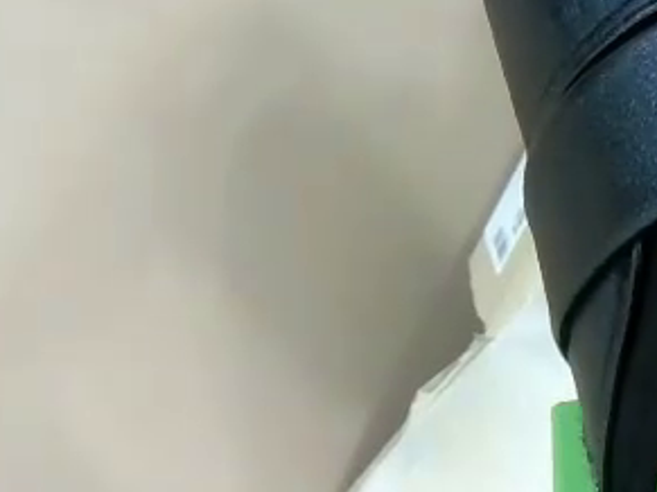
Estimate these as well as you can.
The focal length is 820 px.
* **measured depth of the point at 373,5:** 0.37 m
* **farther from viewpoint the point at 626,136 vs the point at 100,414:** the point at 100,414
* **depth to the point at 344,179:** 0.40 m
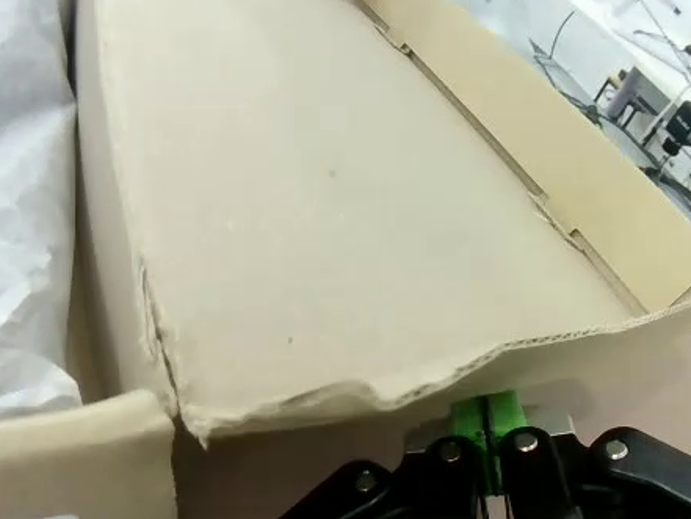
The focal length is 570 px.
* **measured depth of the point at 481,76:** 0.36 m
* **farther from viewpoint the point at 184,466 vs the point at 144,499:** the point at 184,466
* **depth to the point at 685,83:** 0.98 m
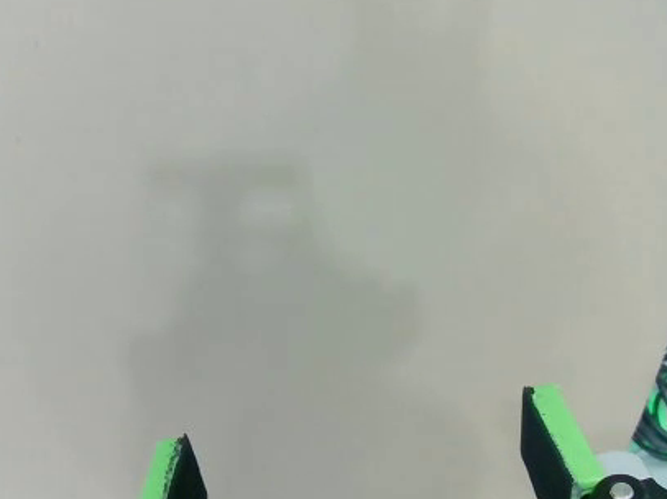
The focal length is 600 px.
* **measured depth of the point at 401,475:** 0.35 m
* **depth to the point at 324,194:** 0.33 m
